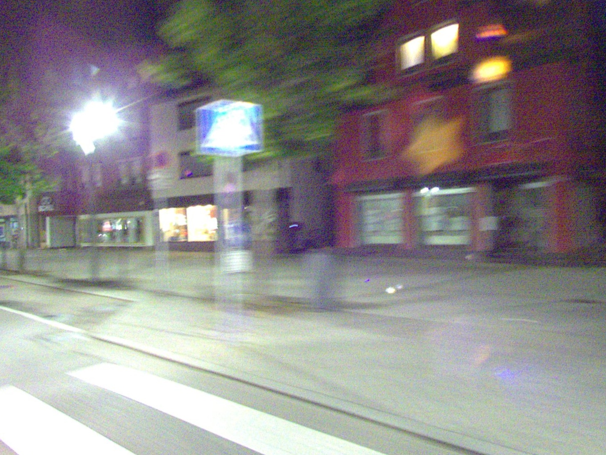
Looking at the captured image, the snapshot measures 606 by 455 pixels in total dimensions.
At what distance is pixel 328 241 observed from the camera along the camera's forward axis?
82.6 feet

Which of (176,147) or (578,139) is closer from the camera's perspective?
(578,139)

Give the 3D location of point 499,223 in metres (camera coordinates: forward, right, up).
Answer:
(16.52, 7.04, 0.15)

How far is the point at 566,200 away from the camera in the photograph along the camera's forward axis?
13980 millimetres

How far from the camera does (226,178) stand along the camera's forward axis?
2259 cm

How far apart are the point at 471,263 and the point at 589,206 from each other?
6009 millimetres

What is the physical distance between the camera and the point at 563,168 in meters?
14.0

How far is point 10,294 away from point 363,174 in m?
13.4

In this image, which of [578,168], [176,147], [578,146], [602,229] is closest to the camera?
[578,168]

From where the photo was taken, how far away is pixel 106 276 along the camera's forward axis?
46.7 feet

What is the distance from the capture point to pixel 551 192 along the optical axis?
14.2 metres

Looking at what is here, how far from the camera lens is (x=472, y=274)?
13065 mm

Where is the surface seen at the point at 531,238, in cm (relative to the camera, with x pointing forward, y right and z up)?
(1749, 862, -39)

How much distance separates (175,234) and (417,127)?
51.4ft

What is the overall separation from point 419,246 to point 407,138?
4090 mm

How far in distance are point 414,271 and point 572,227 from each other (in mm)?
5109

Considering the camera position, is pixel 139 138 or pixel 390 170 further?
pixel 139 138

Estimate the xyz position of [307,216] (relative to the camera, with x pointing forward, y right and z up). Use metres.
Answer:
(23.16, 0.19, 0.58)

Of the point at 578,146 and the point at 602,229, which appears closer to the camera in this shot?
the point at 578,146

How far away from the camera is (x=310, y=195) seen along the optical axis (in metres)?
23.5

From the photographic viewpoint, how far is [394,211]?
18.4 m

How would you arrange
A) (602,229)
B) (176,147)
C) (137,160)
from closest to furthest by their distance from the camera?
(602,229) → (176,147) → (137,160)

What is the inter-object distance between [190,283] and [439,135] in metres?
10.5
